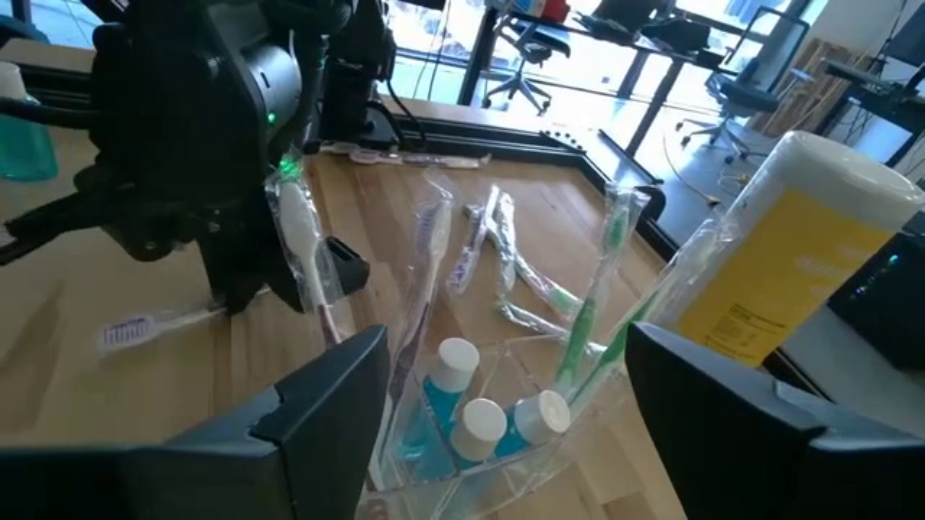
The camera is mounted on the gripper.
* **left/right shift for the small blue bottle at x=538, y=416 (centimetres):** 2.3 to the right
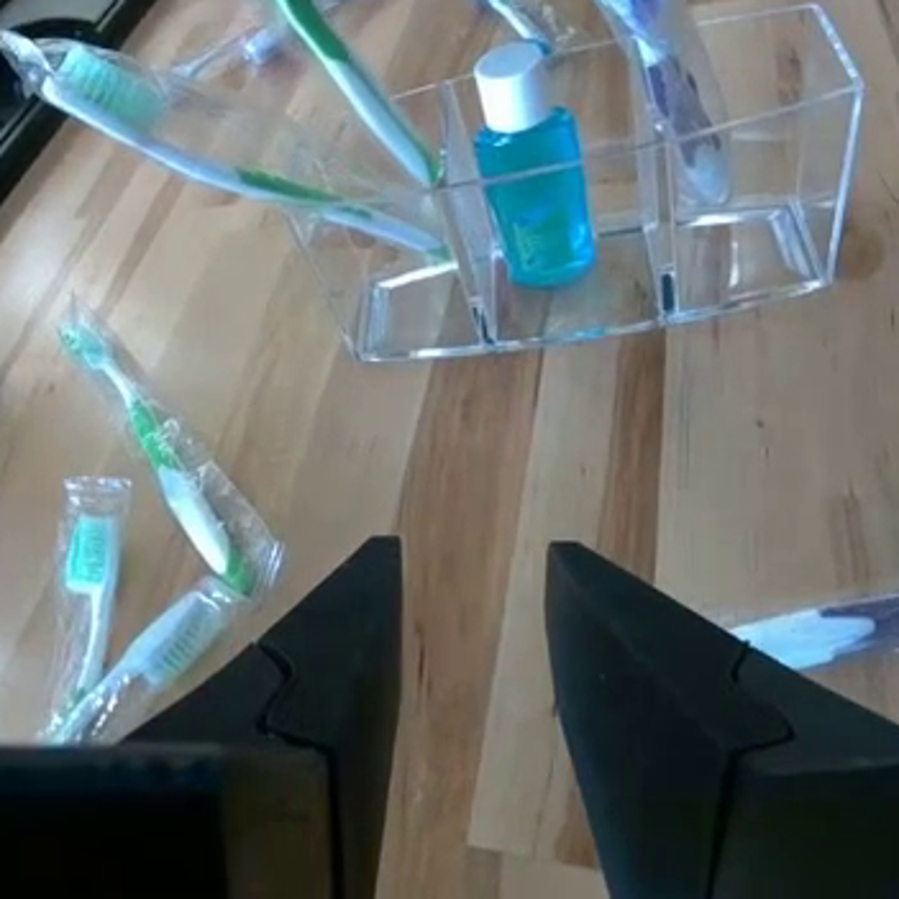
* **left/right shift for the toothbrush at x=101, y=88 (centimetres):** 9.1 to the left
